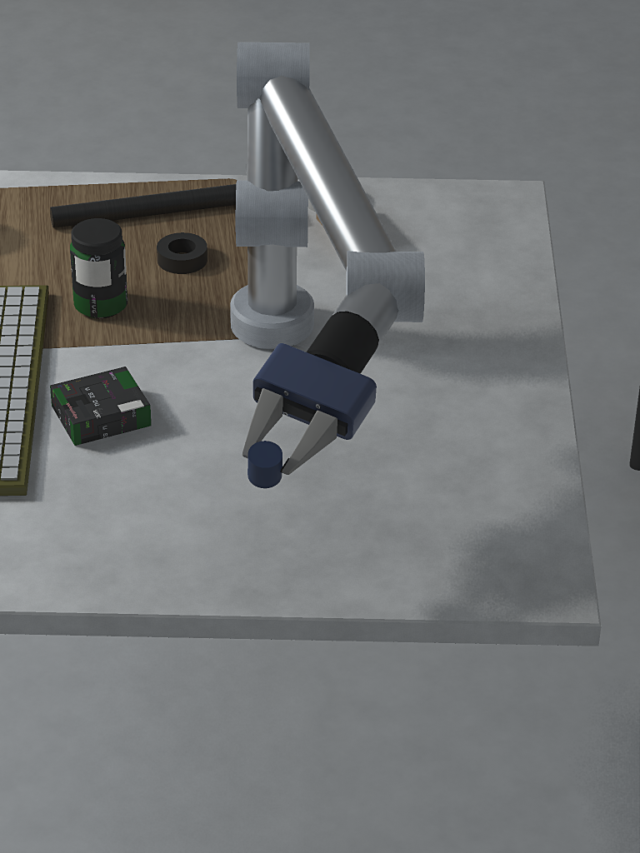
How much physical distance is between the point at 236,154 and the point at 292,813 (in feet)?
5.802

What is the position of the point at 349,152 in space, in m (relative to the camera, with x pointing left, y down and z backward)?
(-0.060, -0.558, -4.368)

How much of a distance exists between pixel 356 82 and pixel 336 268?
2184 millimetres

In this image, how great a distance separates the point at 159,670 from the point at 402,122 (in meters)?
1.677

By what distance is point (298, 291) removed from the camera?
238.4 centimetres

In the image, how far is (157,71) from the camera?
182.14 inches

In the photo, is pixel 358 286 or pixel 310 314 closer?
pixel 358 286

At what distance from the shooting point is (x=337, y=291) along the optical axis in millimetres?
2449

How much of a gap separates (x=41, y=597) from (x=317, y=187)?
50.9 cm

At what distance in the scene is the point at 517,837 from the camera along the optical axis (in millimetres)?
2941

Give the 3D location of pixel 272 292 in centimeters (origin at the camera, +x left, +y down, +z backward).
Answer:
(5.1, -14.5, -232.9)

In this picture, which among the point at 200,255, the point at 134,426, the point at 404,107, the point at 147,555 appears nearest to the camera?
the point at 147,555

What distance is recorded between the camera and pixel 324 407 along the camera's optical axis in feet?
6.662

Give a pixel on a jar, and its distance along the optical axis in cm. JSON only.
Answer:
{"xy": [98, 268], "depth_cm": 235.1}

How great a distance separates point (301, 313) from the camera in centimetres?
235.1

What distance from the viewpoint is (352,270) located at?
2.123m

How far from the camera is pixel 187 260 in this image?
2.461 meters

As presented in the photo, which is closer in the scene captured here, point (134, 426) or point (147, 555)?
point (147, 555)
